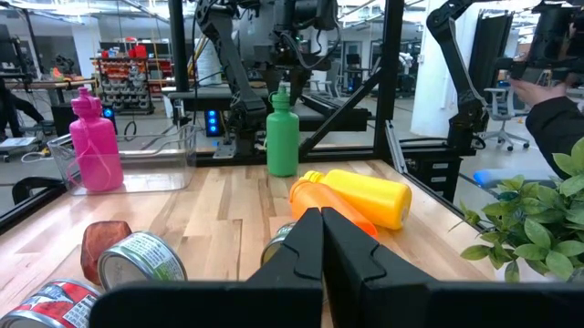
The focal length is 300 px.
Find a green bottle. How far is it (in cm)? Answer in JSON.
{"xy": [282, 134], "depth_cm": 63.6}
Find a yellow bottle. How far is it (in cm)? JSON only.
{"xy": [367, 195], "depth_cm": 45.3}
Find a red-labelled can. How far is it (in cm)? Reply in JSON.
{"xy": [50, 305], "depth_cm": 20.6}
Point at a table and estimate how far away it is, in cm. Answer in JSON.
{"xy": [224, 205], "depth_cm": 54.2}
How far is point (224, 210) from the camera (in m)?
0.526
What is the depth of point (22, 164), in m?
3.084
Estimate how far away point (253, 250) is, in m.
0.411
